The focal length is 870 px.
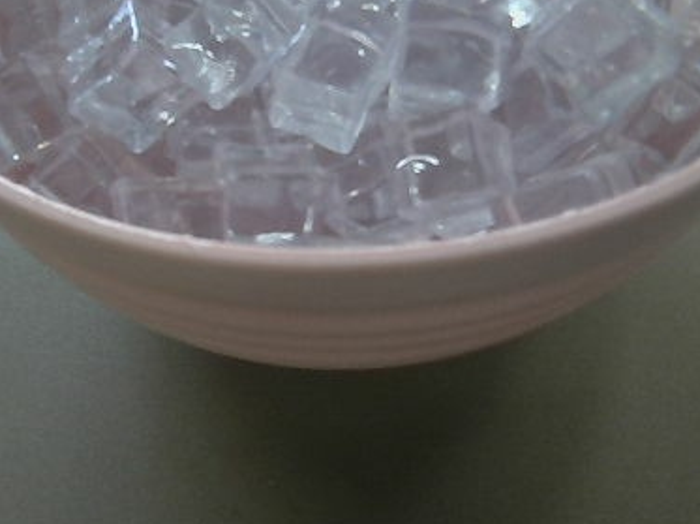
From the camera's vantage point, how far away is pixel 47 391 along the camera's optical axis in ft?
0.709

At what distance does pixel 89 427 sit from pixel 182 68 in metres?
0.090

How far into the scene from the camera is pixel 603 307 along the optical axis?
0.756 ft

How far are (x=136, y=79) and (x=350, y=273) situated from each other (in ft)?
0.317

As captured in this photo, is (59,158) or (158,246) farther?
(59,158)

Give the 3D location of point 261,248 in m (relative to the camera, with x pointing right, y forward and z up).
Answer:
(-0.012, 0.118, 0.002)

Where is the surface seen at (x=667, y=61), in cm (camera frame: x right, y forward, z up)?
(6.3, 18.2, 4.0)

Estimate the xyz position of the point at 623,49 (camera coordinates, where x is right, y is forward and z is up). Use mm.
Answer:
(55, 184, 43)

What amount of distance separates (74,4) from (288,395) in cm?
10.7

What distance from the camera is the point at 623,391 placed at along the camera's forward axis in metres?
0.217

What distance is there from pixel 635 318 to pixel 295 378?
0.287 ft

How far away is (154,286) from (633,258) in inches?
2.99

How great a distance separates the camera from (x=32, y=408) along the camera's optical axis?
213 millimetres

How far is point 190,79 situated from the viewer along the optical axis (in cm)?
19.2

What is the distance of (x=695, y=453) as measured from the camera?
20.9cm

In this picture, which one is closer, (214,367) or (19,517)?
(19,517)

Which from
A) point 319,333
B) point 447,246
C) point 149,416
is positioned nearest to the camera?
point 447,246

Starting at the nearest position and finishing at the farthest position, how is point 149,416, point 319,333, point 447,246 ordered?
1. point 447,246
2. point 319,333
3. point 149,416

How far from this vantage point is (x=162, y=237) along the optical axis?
4.69 inches

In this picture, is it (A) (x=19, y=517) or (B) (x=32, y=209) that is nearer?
(B) (x=32, y=209)

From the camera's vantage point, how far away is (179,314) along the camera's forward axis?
0.142 meters

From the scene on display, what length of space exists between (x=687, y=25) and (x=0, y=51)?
0.149 meters

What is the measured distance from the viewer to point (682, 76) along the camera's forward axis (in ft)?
0.596
